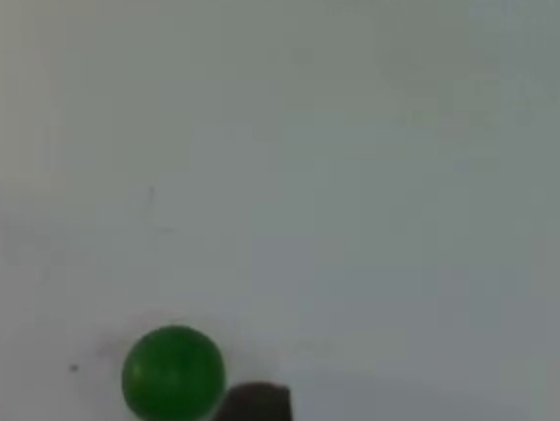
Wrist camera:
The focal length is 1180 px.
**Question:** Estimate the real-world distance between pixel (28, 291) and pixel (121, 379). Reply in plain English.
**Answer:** distance from pixel (28, 291) to pixel (121, 379) is roughly 8.6cm

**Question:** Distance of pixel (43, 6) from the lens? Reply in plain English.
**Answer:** Along the camera's viewing axis, pixel (43, 6) is 71.9cm out.

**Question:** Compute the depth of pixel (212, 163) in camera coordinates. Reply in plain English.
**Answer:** Seen from the camera, pixel (212, 163) lies at a depth of 63.5cm.

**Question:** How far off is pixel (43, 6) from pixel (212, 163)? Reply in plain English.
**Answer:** The real-world distance between pixel (212, 163) and pixel (43, 6) is approximately 16.7cm.

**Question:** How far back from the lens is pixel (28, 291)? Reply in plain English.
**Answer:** The distance between the lens and pixel (28, 291) is 58.6cm.

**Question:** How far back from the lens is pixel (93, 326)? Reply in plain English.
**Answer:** Pixel (93, 326) has a depth from the camera of 57.2cm.

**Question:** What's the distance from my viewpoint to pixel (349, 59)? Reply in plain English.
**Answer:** The depth at pixel (349, 59) is 68.5cm.

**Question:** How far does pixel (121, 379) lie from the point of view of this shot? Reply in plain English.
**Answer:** Pixel (121, 379) has a depth from the camera of 52.7cm.

